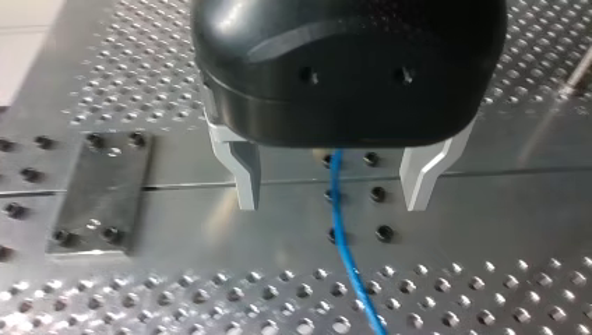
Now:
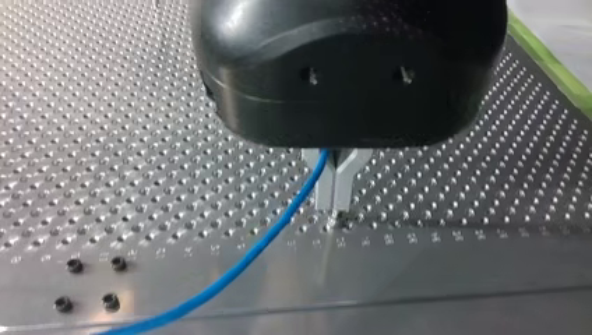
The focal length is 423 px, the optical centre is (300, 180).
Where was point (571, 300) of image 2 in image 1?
out of view
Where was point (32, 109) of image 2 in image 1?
out of view
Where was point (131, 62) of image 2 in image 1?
out of view
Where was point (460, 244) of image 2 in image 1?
out of view
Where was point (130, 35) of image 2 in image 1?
out of view
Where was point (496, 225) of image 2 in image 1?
out of view
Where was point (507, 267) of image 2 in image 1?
out of view
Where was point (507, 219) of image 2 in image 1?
out of view
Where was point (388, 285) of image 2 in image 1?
out of view
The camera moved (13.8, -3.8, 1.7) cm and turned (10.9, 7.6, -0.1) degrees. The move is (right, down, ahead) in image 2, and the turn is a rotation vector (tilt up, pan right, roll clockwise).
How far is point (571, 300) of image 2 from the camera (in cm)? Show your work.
Match in image 1: out of view, so can't triangulate
Estimated depth ≈ 31.8 cm
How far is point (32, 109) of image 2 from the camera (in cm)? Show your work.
Match in image 1: out of view, so can't triangulate
Estimated depth ≈ 43.3 cm
